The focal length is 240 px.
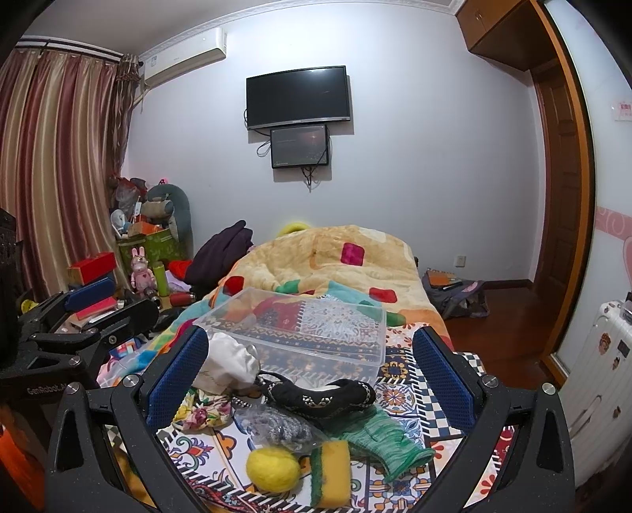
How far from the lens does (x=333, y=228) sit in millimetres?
1000

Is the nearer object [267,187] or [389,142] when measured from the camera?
[389,142]

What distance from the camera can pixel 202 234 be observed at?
1.876 m

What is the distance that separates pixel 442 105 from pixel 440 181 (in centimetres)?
58.5

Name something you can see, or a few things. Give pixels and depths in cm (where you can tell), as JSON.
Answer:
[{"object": "bagged grey knit", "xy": [277, 428], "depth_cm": 17.6}, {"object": "green glove", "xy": [379, 436], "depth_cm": 18.2}, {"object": "white suitcase", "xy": [600, 375]}, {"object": "floral scrunchie", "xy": [204, 412], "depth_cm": 21.2}, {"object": "bag", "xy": [454, 292], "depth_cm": 131.6}, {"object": "empty clear plastic bin", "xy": [304, 336]}]

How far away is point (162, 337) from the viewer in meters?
0.609

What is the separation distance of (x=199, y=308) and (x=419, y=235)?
4.961ft

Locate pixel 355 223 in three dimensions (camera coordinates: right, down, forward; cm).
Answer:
(32.7, -27.0, 169.0)

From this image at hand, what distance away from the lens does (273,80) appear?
1.354 m

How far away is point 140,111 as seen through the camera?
5.168ft

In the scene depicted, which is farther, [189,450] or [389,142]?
[389,142]

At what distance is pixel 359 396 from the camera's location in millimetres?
200

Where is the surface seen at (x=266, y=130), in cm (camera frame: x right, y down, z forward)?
(-30.1, -93.8, 154.3)

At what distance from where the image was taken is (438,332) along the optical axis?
50.3 centimetres

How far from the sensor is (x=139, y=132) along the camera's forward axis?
1.641 metres

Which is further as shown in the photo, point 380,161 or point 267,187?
point 267,187

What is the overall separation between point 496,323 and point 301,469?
5.501 feet

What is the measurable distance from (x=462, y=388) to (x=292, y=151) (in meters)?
1.651
